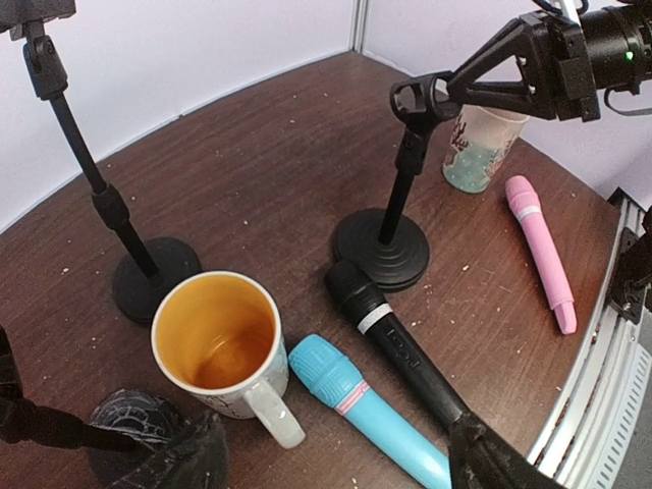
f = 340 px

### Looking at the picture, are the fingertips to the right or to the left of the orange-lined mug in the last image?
Right

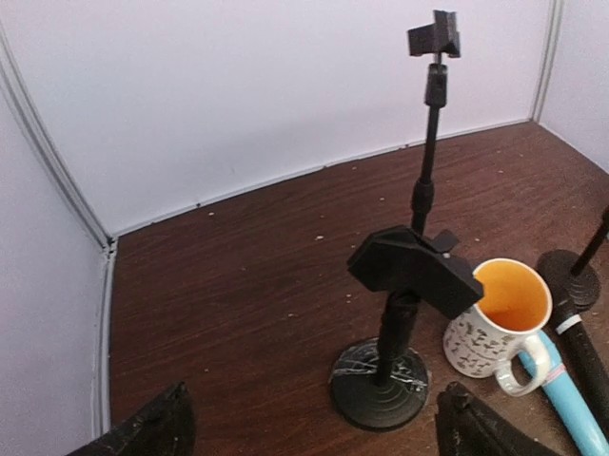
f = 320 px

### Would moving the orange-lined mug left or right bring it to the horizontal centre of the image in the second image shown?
Left

